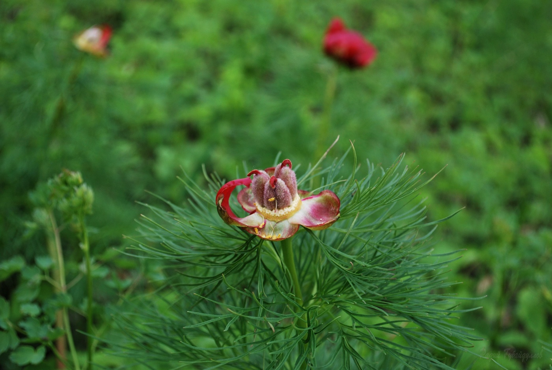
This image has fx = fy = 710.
(1) Camera-to-blurred red flower at 347,46 range?
Options: 461 mm | 1266 mm | 278 mm | 764 mm
Solution: 764 mm
(2) Give me the direct distance from the green flower stem at 295,283 to the pink petal at 274,230.
Options: 135 mm | 35 mm | 55 mm | 86 mm
Solution: 35 mm
(3) If I'm looking through this camera, how far away is the pink petal at 274,230?
Options: 192 mm | 115 mm | 69 mm | 320 mm
Solution: 320 mm
(4) Please tell me whether the peony flower at 276,203 or pixel 49,162 is farther from the camera.
Options: pixel 49,162 | the peony flower at 276,203
Solution: pixel 49,162
(5) Is the flower center disc less than 750 mm from the camera?
Options: Yes | No
Solution: Yes
(6) how far is it the flower center disc at 281,211 to the peony flower at 276,203
Solution: 4 mm
(7) What distance is the green flower stem at 295,283 from the camera at?
Options: 655 mm | 340 mm
Solution: 340 mm
